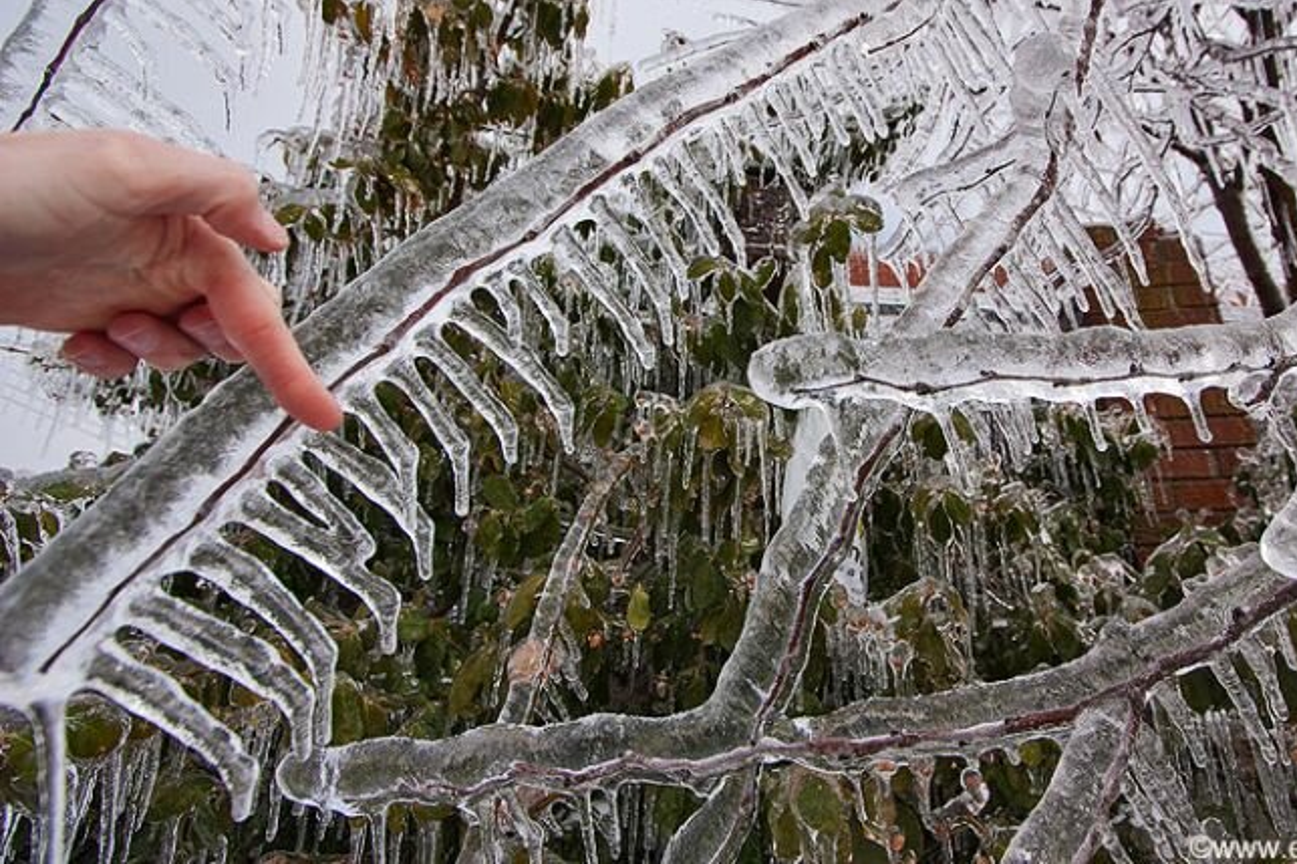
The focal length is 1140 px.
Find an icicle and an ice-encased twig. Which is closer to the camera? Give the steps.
Icicle: at (274, 615), depth ≈ 35.3 cm
Ice-encased twig: at (1142, 349), depth ≈ 40.9 cm
Comparison: 35.3 < 40.9
Closer: icicle
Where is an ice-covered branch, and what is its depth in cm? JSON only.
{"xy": [824, 734], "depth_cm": 47.5}
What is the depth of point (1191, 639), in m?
0.47
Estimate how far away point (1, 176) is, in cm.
33.3
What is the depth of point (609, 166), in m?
0.39
